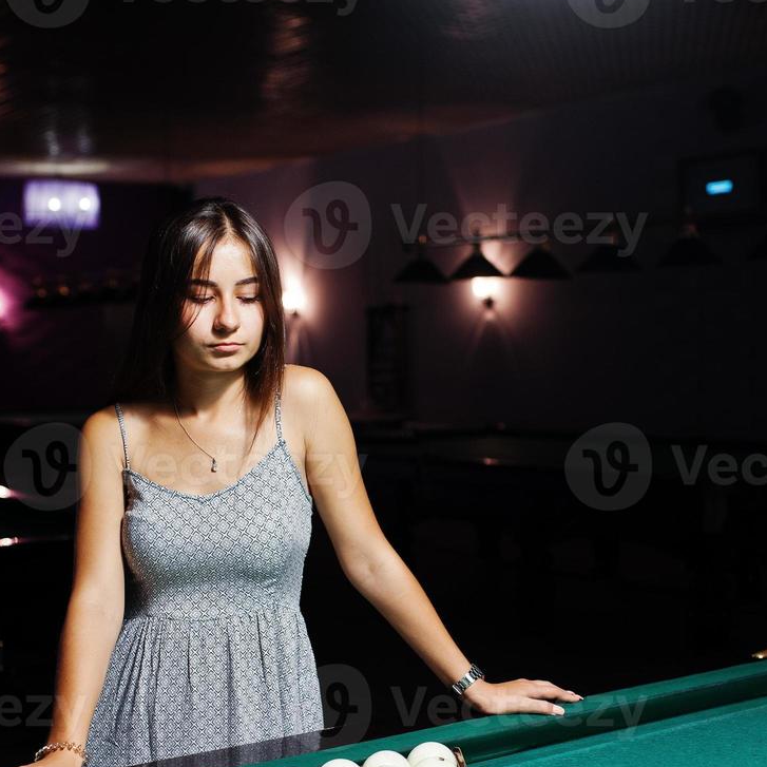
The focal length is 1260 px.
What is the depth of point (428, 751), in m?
1.595
